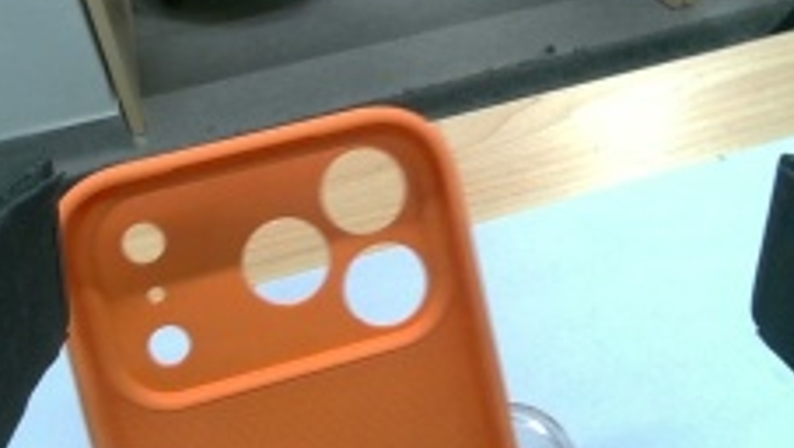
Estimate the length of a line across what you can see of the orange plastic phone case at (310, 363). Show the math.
Real span: about 7.7 cm
Edges: (84, 412), (487, 325)
Span in pixels = sqrt((487 - 84)^2 + (412 - 325)^2) = 412 px
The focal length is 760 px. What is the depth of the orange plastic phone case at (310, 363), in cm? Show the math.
Depth = focal length * real span / span in pixels = 760 * 7.7 / 412 = 14.2 cm
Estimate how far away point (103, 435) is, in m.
0.139
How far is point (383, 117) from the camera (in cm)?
13.9
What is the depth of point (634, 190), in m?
0.306
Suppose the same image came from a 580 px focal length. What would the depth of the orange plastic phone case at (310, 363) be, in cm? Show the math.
Depth = focal length * real span / span in pixels = 580 * 7.7 / 412 = 10.8 cm
